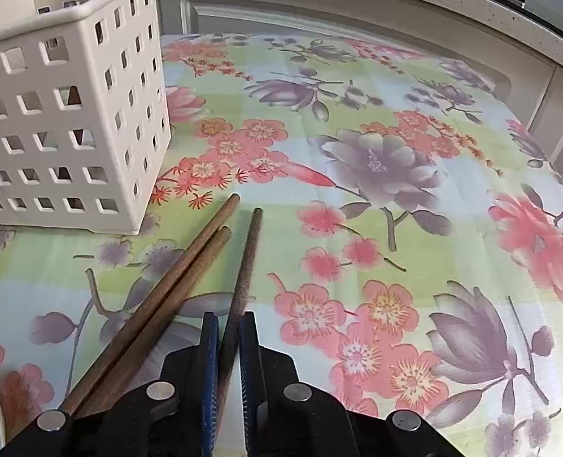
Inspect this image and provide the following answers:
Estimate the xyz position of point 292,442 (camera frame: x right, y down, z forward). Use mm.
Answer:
(4, 46, 66)

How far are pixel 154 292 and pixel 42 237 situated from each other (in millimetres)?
77

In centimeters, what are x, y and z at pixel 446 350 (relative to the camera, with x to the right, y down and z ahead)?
(7.4, 5.2, 13.3)

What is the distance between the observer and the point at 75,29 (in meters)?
0.076

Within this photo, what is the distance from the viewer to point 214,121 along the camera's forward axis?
0.225 m

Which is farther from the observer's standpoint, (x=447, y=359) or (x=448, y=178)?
(x=448, y=178)

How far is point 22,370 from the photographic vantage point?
0.105m

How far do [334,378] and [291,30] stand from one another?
0.585 m

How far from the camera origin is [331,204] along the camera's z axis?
182mm

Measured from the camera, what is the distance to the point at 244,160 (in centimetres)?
19.9

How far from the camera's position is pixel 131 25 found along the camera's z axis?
0.366ft

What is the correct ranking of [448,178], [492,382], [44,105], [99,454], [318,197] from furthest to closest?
1. [448,178]
2. [318,197]
3. [492,382]
4. [44,105]
5. [99,454]

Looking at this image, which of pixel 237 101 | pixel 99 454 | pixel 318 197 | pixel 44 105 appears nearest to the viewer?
pixel 99 454

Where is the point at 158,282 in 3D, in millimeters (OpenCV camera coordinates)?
(-52, 23, 140)

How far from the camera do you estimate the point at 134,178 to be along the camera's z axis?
5.37 inches

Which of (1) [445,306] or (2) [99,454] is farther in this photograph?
(1) [445,306]

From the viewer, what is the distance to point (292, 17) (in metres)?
0.528

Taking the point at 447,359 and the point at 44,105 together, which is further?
the point at 447,359

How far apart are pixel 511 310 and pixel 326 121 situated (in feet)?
0.555

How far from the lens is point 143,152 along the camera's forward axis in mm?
146

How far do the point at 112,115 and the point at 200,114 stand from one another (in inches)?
5.02

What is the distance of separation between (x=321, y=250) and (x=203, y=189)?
69 millimetres

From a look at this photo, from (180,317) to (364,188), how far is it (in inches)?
4.77
